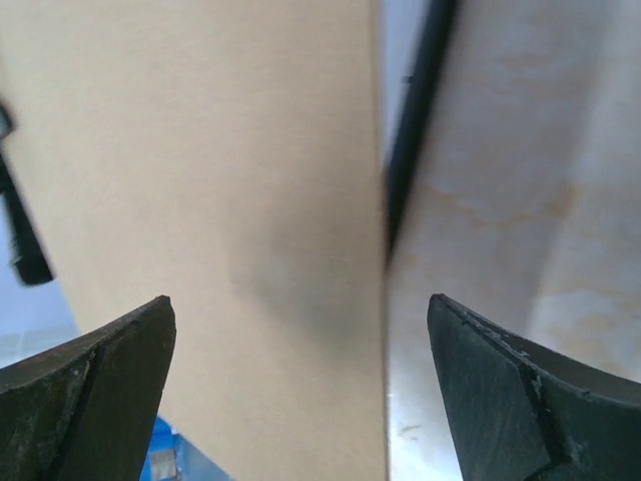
Operator: Which lies at the greater depth: point (298, 365) or point (484, 75)?
Robot: Point (484, 75)
Operator: Of point (71, 377) and point (410, 183), which is a longer way from the camera?
Robot: Point (410, 183)
Operator: From this vantage point, how far off is point (512, 315)?
Robot: 9.1 in
Operator: Judging from the image, how far is point (512, 315) from point (484, 75)?
Robot: 5.3 in
Operator: Say the depth of point (404, 384).
Robot: 12.1 in
Operator: Range to point (257, 291)?
Robot: 6.5 in
Operator: Next, the distance between point (410, 183) and point (71, 377).
Robot: 9.9 in
